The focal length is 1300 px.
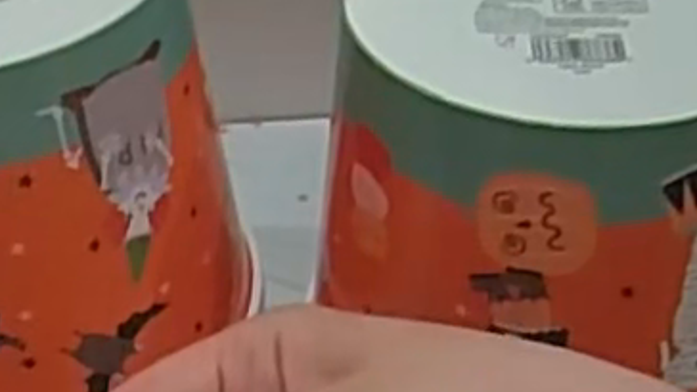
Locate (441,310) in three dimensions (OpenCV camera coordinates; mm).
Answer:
(26, 32, 369)

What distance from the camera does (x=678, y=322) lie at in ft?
1.20

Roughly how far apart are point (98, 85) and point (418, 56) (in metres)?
0.09

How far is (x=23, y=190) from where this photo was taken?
13.65 inches

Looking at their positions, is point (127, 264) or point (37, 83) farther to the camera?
point (127, 264)

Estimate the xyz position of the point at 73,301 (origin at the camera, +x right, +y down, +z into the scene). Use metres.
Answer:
(-0.079, 0.031, 0.371)

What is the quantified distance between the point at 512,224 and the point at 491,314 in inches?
1.18

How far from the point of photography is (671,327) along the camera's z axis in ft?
1.20

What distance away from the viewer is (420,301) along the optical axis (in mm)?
373

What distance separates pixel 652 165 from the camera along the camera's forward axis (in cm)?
33.9

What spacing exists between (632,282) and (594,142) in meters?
0.04

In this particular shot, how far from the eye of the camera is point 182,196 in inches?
15.26

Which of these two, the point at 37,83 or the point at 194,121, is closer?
the point at 37,83

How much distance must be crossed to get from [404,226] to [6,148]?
11.3 centimetres

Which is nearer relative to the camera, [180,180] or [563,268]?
[563,268]

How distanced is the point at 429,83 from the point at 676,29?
0.08 metres

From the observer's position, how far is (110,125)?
1.159 ft

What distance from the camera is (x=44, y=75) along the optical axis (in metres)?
0.33

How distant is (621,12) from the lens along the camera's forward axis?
15.27 inches

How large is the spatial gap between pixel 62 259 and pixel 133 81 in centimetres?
5.5

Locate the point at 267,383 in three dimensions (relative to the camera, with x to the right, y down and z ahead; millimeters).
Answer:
(-20, 45, 311)
